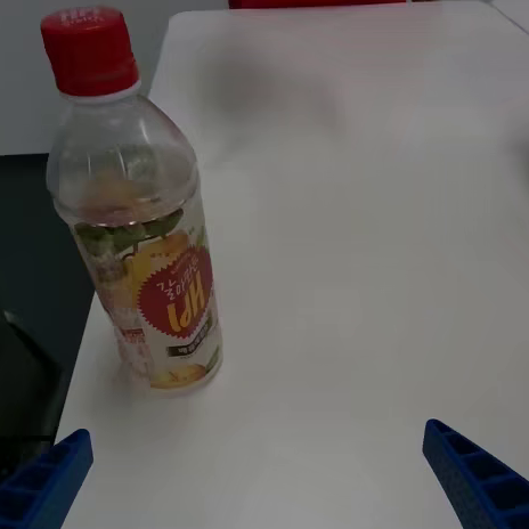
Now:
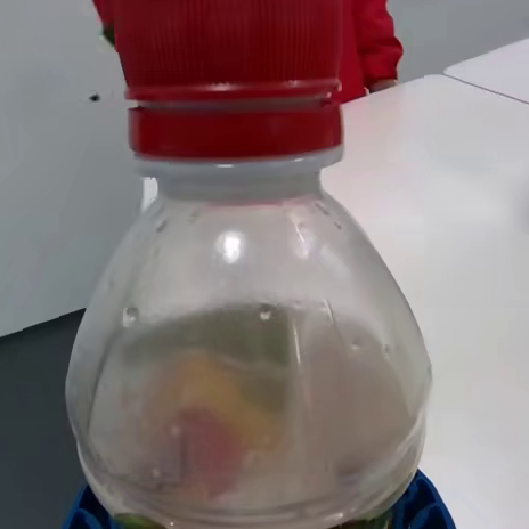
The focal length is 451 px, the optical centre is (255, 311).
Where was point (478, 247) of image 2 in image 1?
[455, 152]
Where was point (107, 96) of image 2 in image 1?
out of view
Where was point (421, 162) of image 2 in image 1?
[434, 72]
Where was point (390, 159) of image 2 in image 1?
[408, 62]
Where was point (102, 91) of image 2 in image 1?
out of view
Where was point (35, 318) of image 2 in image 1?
[11, 147]
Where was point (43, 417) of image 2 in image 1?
[4, 246]
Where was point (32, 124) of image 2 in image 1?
out of view
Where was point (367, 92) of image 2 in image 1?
out of view
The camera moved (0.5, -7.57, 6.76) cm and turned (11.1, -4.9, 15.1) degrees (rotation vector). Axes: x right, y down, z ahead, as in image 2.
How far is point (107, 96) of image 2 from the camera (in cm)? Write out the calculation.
In image 1: out of view, so can't triangulate
Depth ~ 140.1 cm
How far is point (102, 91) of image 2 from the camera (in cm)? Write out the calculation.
In image 1: out of view, so can't triangulate
Depth ~ 138.8 cm
